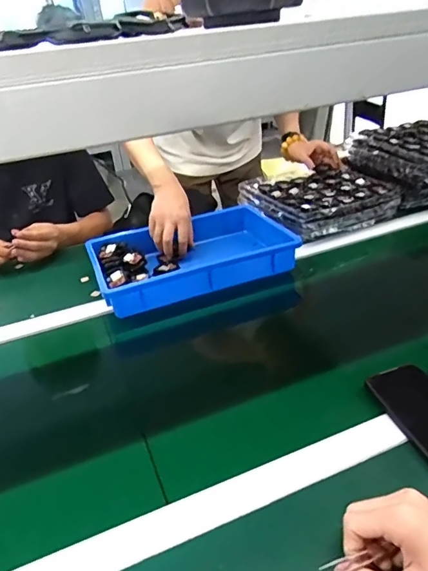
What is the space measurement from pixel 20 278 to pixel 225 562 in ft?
2.436

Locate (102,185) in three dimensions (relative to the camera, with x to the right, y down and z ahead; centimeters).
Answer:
(-30.6, -27.2, 122.0)

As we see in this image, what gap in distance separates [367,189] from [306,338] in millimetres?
596

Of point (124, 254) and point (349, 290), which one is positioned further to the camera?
point (349, 290)

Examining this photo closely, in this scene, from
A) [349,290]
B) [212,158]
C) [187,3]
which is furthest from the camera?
[212,158]

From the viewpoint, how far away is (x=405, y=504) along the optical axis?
36.3 cm

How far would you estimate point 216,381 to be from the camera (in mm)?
1492

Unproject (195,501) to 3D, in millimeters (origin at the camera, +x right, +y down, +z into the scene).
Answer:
(-19, 222, 459)

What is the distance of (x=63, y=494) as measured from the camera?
0.487 meters

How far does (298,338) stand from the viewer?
56.93 inches

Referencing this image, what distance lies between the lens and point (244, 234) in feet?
3.317

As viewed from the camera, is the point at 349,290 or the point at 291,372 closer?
the point at 349,290

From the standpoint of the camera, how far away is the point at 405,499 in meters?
0.367

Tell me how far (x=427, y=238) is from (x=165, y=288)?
60.9 centimetres

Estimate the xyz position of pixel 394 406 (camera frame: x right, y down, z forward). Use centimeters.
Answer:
(21.0, 14.1, 51.9)

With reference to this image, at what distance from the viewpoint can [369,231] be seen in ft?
3.102

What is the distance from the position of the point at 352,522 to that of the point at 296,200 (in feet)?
2.363

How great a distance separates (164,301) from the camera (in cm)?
76.4

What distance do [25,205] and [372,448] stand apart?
1.002m

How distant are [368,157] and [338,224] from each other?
0.302 meters

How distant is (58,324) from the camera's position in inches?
30.71

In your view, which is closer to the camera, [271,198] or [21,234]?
[21,234]

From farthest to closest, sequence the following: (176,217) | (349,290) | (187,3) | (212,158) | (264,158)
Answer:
1. (264,158)
2. (212,158)
3. (349,290)
4. (176,217)
5. (187,3)
